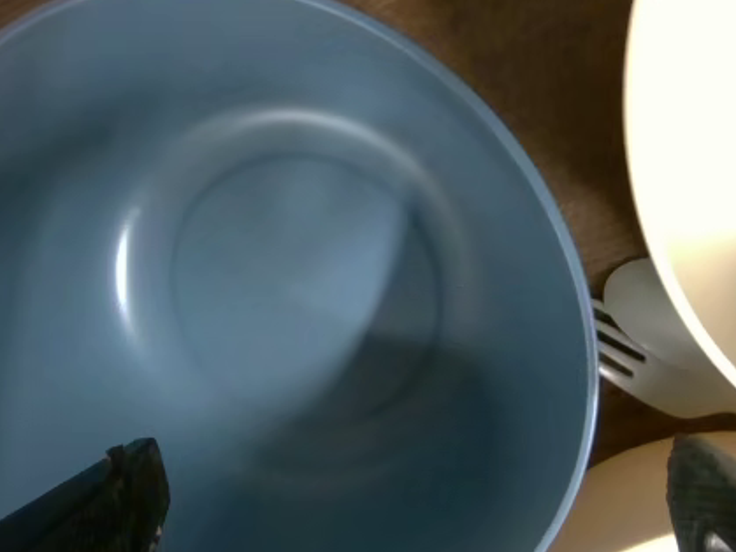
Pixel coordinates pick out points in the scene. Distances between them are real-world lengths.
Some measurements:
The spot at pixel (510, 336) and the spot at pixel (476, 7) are 94 millimeters apart.
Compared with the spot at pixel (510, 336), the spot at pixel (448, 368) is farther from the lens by 30 millimeters.
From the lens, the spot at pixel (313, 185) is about 179 millimeters away.
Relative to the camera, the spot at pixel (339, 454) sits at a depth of 201 millimeters.
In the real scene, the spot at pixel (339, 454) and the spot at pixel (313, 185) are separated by 93 millimeters, point to point.
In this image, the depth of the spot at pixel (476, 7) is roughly 160 millimeters.
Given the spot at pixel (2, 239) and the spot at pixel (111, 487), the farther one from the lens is the spot at pixel (2, 239).
